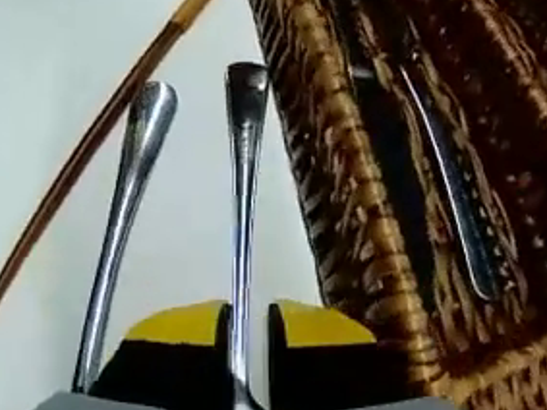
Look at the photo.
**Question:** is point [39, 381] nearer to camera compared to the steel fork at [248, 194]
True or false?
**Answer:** true

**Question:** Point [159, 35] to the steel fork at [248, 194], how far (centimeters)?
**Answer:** Somewhere around 9 centimeters.

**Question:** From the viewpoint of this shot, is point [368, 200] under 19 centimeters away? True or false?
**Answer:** true

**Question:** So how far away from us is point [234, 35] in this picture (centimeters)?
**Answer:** Approximately 19 centimeters.

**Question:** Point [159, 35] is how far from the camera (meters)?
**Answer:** About 0.17 meters.

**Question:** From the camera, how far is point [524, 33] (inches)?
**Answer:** I'd estimate 8 inches.

